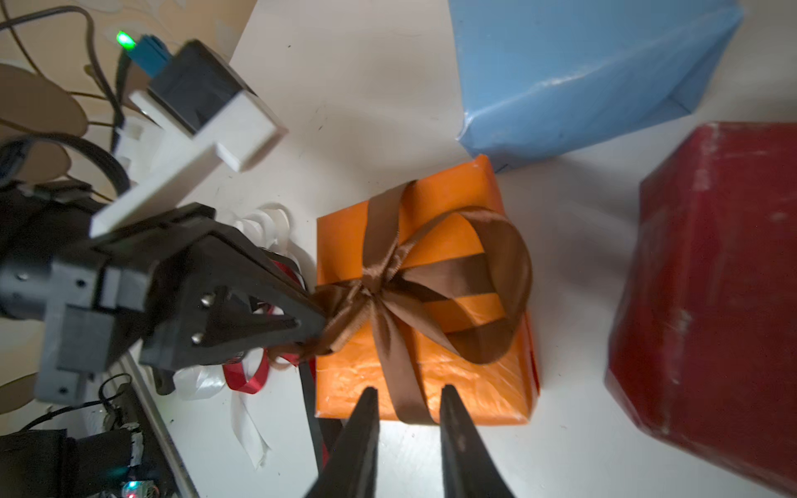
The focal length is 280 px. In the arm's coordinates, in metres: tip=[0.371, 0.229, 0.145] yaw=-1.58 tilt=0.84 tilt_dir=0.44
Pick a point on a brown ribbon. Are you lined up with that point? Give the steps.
Brown ribbon: at (386, 296)
Where the gripper would land, going straight down: (455, 377)
Gap right in the image ≈ -0.033 m
Gap up in the image ≈ 0.039 m
Image right, in the arm's axes = (cos(yaw), sin(yaw)) = (cos(-1.58), sin(-1.58)) = (-0.009, -1.000)
Image up, in the arm's axes = (-sin(yaw), cos(yaw)) = (1.000, -0.009)
Move = gap right * image right + gap up * image up = -0.033 * (-0.009, -1.000) + 0.039 * (1.000, -0.009) = (0.039, 0.033) m
New position = tip + move = (0.371, 0.229) + (0.039, 0.033) = (0.410, 0.262) m
Length of the move = sqrt(0.039^2 + 0.033^2) = 0.051 m
Lined up (within 0.02 m)? 0.051 >= 0.02, so no
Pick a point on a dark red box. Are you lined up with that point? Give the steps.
Dark red box: at (701, 377)
Where the gripper would land, going straight down: (455, 377)
Gap right in the image ≈ 0.098 m
Gap up in the image ≈ 0.007 m
Image right, in the arm's axes = (cos(yaw), sin(yaw)) = (cos(-1.58), sin(-1.58)) = (-0.009, -1.000)
Image up, in the arm's axes = (-sin(yaw), cos(yaw)) = (1.000, -0.009)
Move = gap right * image right + gap up * image up = 0.098 * (-0.009, -1.000) + 0.007 * (1.000, -0.009) = (0.006, -0.098) m
New position = tip + move = (0.371, 0.229) + (0.006, -0.098) = (0.377, 0.131) m
Length of the move = sqrt(0.006^2 + (-0.098)^2) = 0.098 m
Lined up (within 0.02 m)? 0.098 >= 0.02, so no
